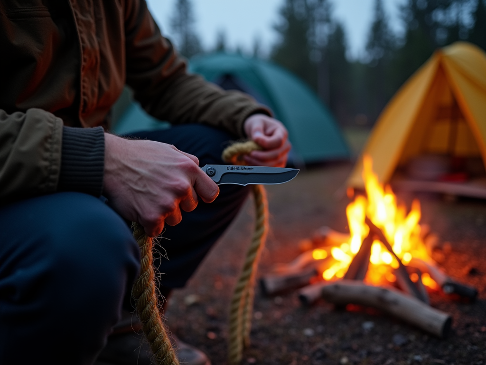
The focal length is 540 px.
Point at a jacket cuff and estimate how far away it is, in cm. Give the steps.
Position in the image: (82, 160)
Opposite edges: (80, 192), (83, 128)
Size in pixels = sqrt((83 - 80)^2 + (192 - 128)^2) = 64 px
Physical size: about 8.8 cm
Depth = focal length * physical size / size in pixels = 540 * 8.8 / 64 = 74.2 cm
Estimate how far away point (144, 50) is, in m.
1.098
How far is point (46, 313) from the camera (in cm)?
68.2
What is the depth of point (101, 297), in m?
0.695
